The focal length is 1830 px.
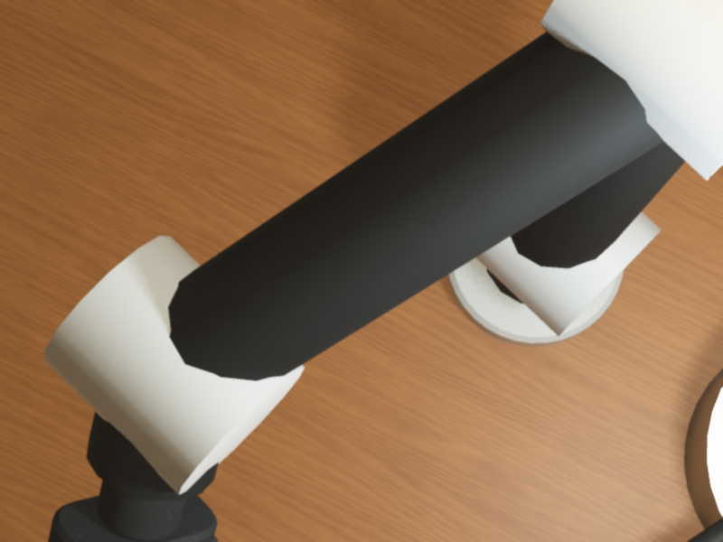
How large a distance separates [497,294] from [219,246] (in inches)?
8.63

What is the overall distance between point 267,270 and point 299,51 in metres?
0.487

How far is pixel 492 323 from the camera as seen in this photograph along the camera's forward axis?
137.1 cm

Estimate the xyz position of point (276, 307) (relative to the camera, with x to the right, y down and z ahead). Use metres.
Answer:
(-0.046, 0.020, 0.983)

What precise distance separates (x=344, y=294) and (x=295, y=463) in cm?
44.6

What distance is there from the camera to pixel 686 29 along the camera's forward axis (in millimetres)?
844

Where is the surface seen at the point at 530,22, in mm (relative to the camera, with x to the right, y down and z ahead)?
(132, -196, 1440)

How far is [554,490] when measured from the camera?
1388 mm

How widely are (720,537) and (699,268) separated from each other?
0.235 m

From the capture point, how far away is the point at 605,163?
90.6 cm

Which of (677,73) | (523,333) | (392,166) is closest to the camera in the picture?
(677,73)

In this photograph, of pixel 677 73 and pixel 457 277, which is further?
pixel 457 277

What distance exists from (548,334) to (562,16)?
1.726 ft

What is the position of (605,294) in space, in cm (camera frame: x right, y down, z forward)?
(18.2, 1.7, 137.4)

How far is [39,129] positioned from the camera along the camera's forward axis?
56.31 inches

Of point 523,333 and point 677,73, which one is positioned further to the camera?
point 523,333

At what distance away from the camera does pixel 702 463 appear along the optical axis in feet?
4.262

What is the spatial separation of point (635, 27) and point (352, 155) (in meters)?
0.590

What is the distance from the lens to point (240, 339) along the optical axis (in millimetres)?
998

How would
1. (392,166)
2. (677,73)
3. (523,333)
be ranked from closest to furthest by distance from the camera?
(677,73), (392,166), (523,333)

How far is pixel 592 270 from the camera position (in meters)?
1.207

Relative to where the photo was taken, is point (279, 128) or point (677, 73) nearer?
point (677, 73)

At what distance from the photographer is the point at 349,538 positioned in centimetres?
138.4
